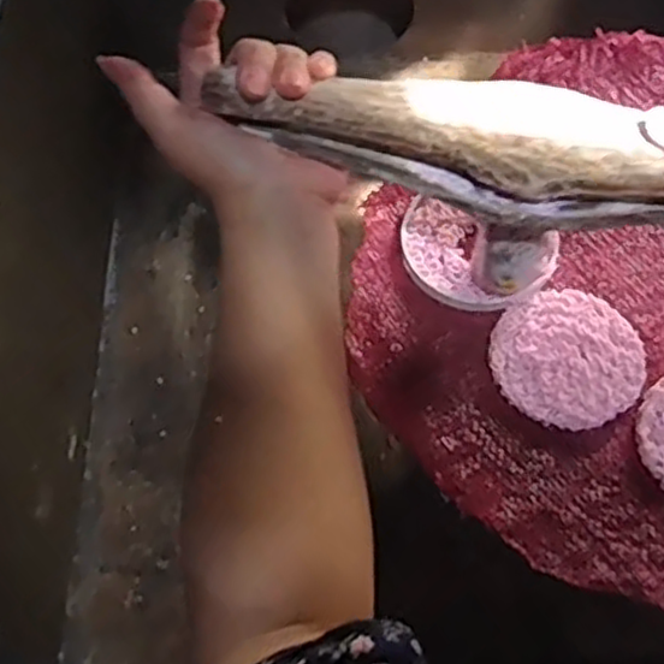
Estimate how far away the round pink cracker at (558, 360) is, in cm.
44.5
